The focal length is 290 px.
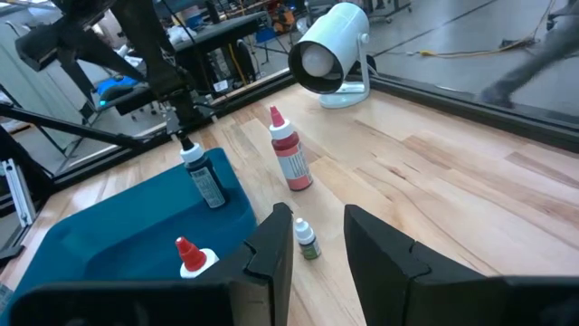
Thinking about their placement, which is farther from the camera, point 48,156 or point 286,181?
point 48,156

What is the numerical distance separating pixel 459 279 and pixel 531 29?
3.58 meters

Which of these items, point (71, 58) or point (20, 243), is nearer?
point (71, 58)

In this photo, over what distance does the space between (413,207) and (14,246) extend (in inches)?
25.52

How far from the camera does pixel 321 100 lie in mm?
602

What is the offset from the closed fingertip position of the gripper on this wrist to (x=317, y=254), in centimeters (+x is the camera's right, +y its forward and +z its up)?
(1.6, 19.2, -7.4)

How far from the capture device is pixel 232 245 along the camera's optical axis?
0.969 feet

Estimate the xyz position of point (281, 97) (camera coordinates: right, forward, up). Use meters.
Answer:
(-0.023, 0.725, 0.167)

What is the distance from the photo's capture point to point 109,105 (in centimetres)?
104.4

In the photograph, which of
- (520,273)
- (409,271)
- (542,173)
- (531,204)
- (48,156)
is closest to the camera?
(409,271)

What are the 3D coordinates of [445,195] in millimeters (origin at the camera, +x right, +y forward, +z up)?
(168, 317, -33)

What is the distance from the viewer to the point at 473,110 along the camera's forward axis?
1.334 ft

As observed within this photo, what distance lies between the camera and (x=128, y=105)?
1.09m

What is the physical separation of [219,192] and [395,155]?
250 mm

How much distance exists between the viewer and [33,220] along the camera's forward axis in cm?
58.1

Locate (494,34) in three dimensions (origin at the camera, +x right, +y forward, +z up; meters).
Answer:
(1.973, 2.811, 1.260)

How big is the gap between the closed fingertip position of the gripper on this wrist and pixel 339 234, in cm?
22.1

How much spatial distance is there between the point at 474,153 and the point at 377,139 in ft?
0.43

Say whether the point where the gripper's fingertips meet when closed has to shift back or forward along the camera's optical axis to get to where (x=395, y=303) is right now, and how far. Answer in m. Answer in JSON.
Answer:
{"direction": "back", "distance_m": 0.044}

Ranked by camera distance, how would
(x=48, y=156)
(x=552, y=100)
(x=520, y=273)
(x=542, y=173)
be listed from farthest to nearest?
(x=48, y=156) > (x=552, y=100) > (x=542, y=173) > (x=520, y=273)

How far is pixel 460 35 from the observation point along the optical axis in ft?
10.05

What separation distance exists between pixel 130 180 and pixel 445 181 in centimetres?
57.4

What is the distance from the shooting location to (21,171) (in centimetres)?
62.0

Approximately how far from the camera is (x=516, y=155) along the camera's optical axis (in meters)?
0.33

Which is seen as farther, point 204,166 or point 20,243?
point 20,243

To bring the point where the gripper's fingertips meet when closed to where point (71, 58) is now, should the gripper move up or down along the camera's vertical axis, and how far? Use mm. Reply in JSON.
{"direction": "up", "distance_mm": 131}

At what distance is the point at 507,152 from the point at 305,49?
344 mm
